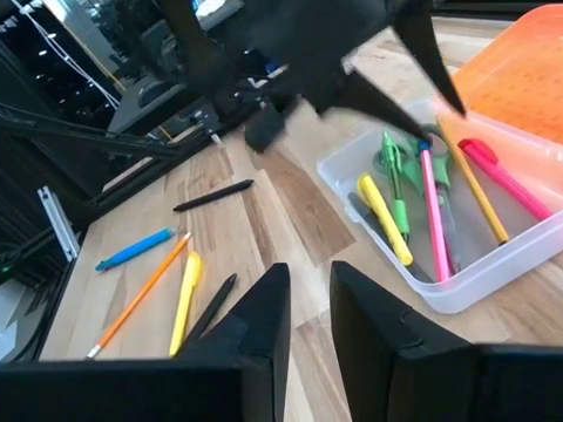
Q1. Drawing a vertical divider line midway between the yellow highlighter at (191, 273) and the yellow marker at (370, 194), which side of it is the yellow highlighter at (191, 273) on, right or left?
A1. left

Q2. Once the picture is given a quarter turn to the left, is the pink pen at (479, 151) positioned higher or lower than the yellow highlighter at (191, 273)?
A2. higher

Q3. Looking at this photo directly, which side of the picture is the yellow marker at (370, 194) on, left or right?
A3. right

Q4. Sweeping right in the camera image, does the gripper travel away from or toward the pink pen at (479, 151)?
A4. toward

